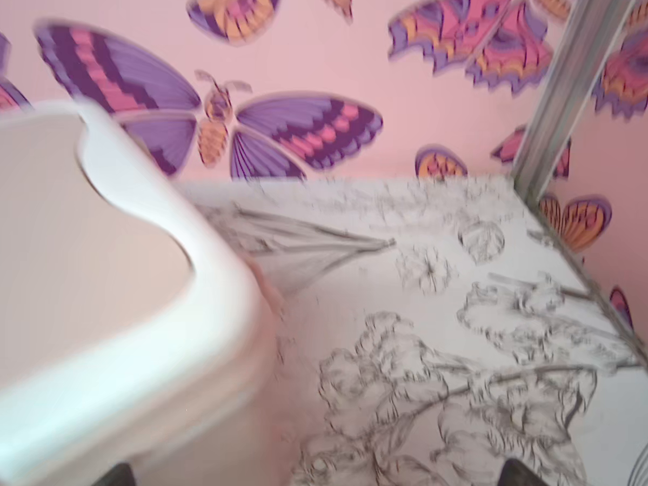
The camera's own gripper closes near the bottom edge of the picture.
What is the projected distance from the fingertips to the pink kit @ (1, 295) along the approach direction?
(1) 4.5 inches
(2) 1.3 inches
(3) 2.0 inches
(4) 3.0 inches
2
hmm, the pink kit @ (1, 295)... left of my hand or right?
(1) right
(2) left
2
